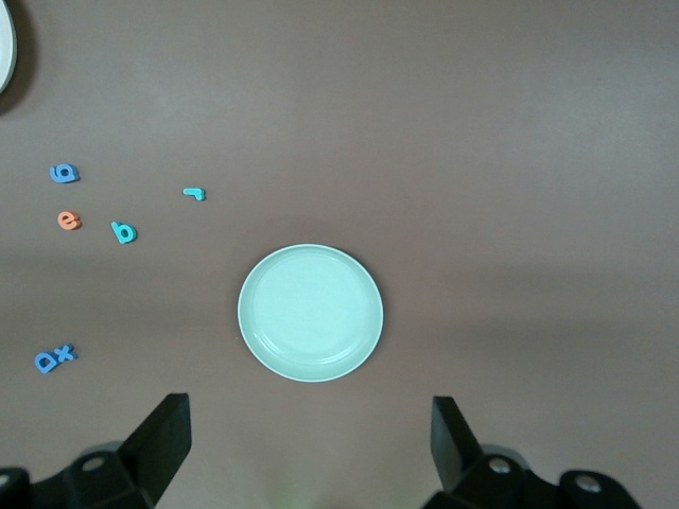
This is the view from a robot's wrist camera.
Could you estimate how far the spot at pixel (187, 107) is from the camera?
0.534 m.

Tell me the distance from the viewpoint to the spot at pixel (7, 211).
0.575 m.

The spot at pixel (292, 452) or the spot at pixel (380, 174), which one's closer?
The spot at pixel (380, 174).

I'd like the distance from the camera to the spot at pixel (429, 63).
0.508 m.

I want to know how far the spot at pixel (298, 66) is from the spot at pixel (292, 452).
0.555 m.

